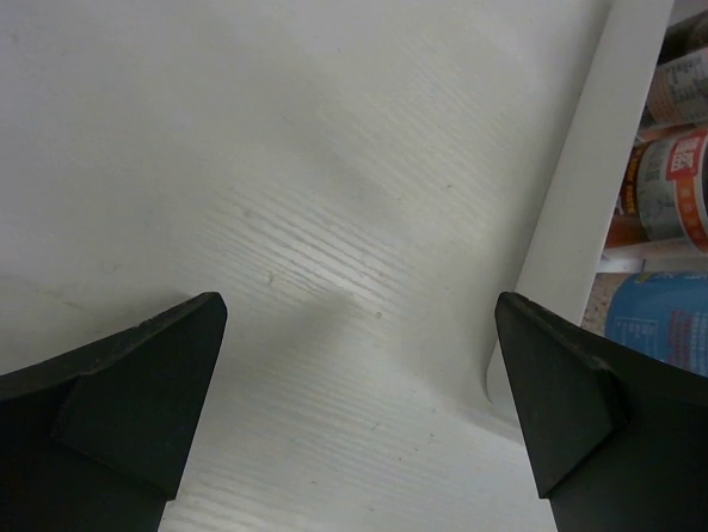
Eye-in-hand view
Query: Right or left: which way to slide the gripper toward the brown jar seen at (690, 197)?
Result: Right, as far as I can tell.
Query: Left of the end effector or right of it, where's the blue label?
Result: Right, no doubt.
Query: How deep is the brown jar seen at (690, 197) relative to the fingertips, in the gripper's pointing direction?
Result: About 6.3 centimetres.
Query: how far forward along the gripper's axis is the blue label relative to the finger tips
Result: Close to 1.1 centimetres.
